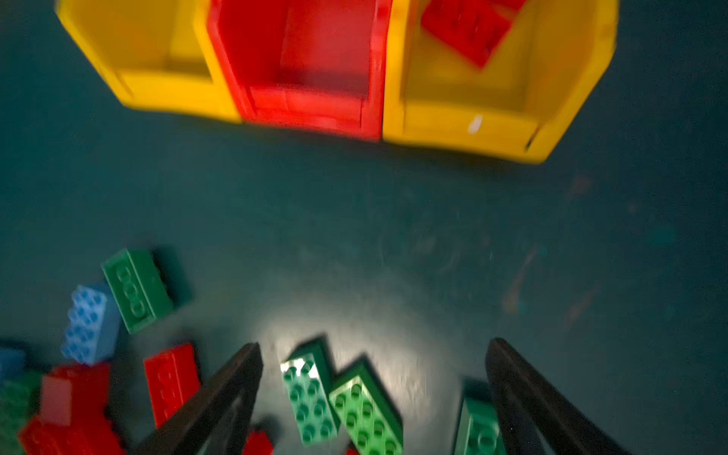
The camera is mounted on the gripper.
Robot, is the end yellow bin at column 504, row 130 under 9 centimetres from your finger tips? (yes/no) no
